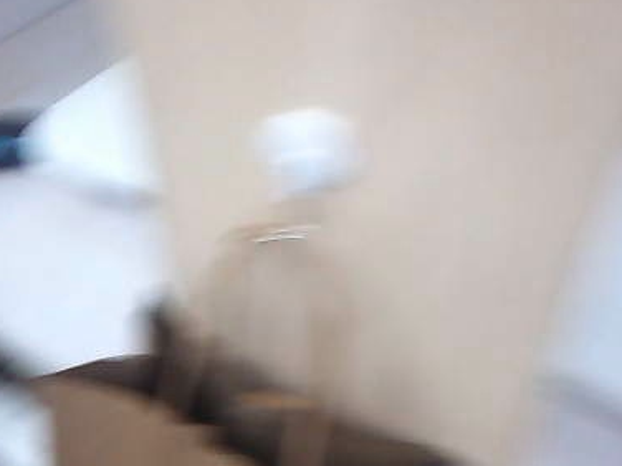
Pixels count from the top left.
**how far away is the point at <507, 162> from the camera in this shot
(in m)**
Maybe 0.232 m.

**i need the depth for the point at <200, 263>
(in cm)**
About 36.3 cm.

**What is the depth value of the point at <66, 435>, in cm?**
Estimated at 38.7 cm.

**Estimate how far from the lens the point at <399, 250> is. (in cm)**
About 28.0 cm.

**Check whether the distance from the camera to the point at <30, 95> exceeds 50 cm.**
yes

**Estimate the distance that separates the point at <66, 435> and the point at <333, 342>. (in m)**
Roughly 0.155 m.

